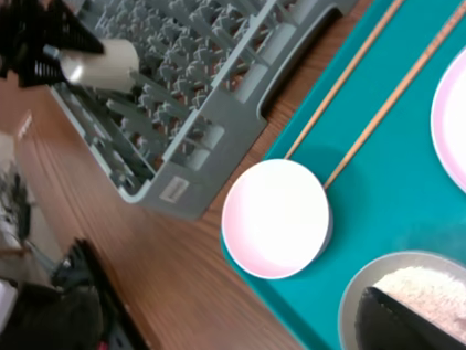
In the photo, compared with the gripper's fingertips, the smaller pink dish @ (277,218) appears higher.
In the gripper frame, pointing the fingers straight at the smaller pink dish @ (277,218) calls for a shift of 5.4 cm to the right and 13.6 cm down.
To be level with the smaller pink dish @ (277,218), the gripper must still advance 26.7 cm.
